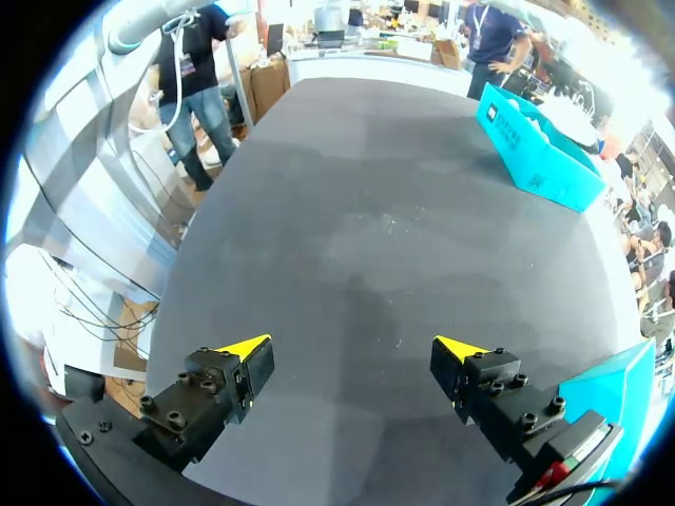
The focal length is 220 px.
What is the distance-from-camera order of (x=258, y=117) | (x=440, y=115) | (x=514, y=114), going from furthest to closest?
(x=258, y=117), (x=440, y=115), (x=514, y=114)

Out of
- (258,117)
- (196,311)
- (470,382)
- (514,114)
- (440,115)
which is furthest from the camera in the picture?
(258,117)

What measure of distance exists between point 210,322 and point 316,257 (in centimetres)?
17.4

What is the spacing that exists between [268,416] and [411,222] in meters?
0.327

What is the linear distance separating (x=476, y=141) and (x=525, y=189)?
185 millimetres

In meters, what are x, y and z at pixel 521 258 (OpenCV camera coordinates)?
(0.288, -0.001, 0.298)

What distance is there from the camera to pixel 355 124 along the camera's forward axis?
18.00 inches

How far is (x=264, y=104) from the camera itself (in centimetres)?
157.0

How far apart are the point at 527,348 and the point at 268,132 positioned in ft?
2.210

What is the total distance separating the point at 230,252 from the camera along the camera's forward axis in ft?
0.964

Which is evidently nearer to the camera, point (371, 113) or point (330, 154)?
point (330, 154)

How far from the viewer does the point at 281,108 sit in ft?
1.701

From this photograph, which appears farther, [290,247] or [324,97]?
[324,97]

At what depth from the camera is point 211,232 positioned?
31.0 cm

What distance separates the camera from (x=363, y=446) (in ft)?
0.602

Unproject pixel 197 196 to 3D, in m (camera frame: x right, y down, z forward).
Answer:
(-1.099, -0.447, 1.252)

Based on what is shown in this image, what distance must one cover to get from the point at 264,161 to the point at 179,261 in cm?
25.1

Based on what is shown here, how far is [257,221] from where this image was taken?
0.319 meters

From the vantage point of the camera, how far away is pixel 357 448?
18.2 cm

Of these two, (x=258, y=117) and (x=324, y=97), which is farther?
(x=258, y=117)

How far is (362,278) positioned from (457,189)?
0.251m

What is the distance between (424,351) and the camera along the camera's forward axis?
23.7 cm

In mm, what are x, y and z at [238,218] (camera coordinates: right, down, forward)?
(-184, -66, 323)
